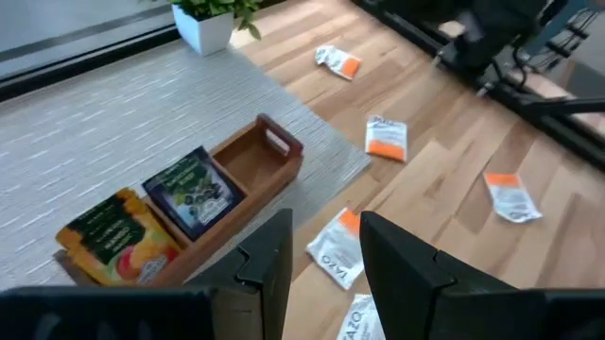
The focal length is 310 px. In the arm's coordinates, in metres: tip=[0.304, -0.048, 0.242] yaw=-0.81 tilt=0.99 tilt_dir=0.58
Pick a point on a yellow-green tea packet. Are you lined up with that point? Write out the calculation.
Yellow-green tea packet: pixel (117, 236)
Spot straight below the gripper: (251, 330)
Offset right in the picture ~ -0.130 m
Offset up in the picture ~ 0.061 m
Picture right, in the arm's axes = (cos(yaw), sin(yaw)) = (cos(-0.81), sin(-0.81)) = (0.689, -0.724)
Picture up, in the arm's axes = (-sin(yaw), cos(yaw)) = (0.724, 0.689)
Move = offset right * picture right + offset up * picture up = -0.130 * (0.689, -0.724) + 0.061 * (0.724, 0.689) = (-0.045, 0.136) m
Goal = tip + move = (0.304, -0.048) + (-0.045, 0.136) = (0.259, 0.088) m
Distance to move = sqrt((-0.045)**2 + 0.136**2) = 0.143 m
Lined up (within 0.02 m)? 0.143 >= 0.02, so no
